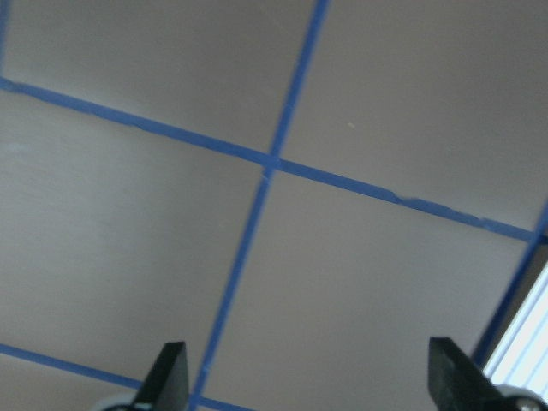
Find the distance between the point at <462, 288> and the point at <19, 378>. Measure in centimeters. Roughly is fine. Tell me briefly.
The straight-line distance between the point at <462, 288> and the point at <19, 378> is 42 cm.

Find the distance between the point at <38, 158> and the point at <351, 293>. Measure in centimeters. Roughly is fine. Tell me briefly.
The straight-line distance between the point at <38, 158> and the point at <351, 293> is 29 cm.

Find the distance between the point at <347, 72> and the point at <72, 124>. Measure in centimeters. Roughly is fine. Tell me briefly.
The straight-line distance between the point at <347, 72> and the point at <72, 124> is 23 cm.

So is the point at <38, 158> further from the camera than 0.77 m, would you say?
No.

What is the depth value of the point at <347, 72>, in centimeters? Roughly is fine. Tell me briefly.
The point at <347, 72> appears at a camera distance of 31 cm.

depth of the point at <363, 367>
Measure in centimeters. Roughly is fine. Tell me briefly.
The range from the camera to the point at <363, 367> is 37 cm.

